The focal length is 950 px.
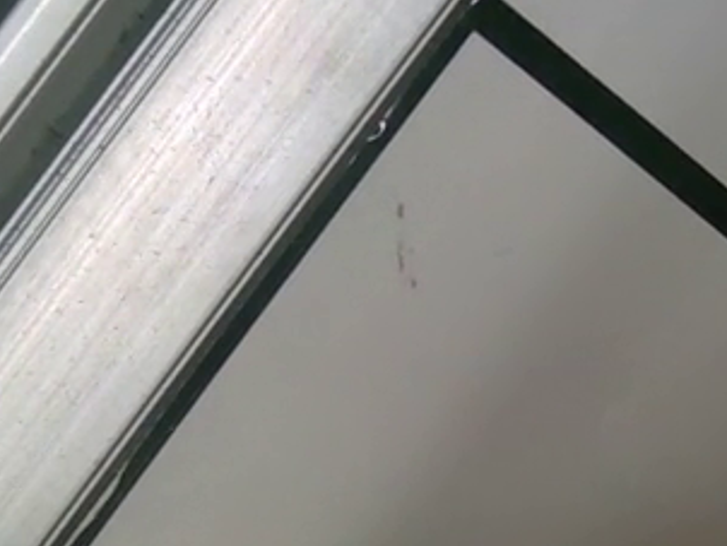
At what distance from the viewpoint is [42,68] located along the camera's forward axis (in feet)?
0.32

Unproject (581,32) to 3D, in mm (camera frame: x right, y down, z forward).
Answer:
(21, -23, 93)

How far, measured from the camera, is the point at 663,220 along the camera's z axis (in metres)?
0.09

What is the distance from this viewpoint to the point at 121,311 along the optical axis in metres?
0.09

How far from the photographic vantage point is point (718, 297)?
93 mm

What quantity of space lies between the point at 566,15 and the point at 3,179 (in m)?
0.06

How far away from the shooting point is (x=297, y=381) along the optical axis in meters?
0.09

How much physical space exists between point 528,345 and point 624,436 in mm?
14

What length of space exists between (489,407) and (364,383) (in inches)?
0.49

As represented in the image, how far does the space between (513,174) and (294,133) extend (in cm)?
2.1

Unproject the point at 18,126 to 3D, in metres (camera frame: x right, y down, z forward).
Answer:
(-0.033, -0.014, 0.098)

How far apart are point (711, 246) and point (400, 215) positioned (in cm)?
3.1

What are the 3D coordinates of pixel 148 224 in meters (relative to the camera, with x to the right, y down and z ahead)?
(-0.020, -0.004, 0.094)

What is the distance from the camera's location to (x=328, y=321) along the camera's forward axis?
0.09 m

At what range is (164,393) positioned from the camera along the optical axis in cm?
9.5

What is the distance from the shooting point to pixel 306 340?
9.2 cm

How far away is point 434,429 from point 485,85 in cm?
3.4

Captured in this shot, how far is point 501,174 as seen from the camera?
0.304ft
